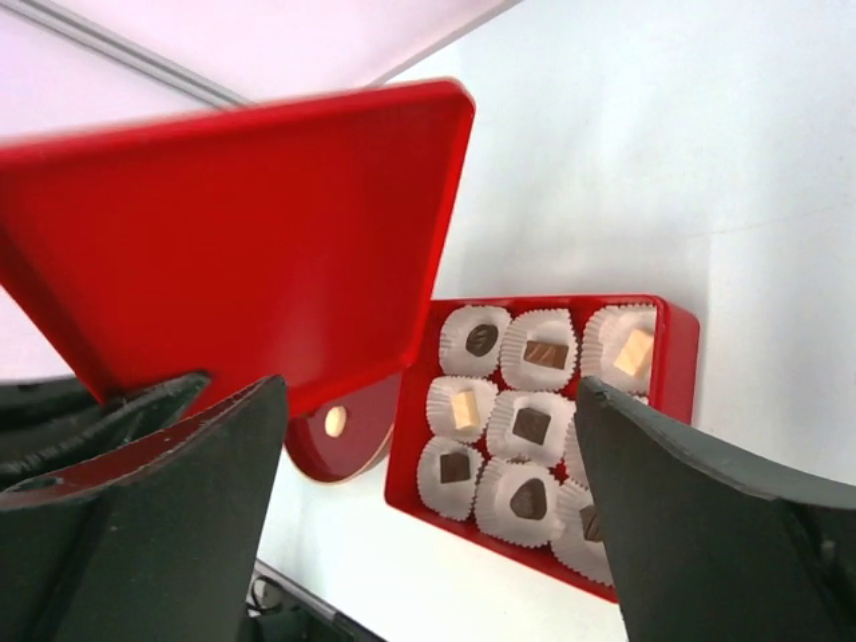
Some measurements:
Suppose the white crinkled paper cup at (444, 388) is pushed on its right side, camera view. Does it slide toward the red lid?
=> yes
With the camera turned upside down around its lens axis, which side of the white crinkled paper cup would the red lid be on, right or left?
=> right
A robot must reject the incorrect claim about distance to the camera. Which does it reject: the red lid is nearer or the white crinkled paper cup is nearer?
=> the white crinkled paper cup is nearer
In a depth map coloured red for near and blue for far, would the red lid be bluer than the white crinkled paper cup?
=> no
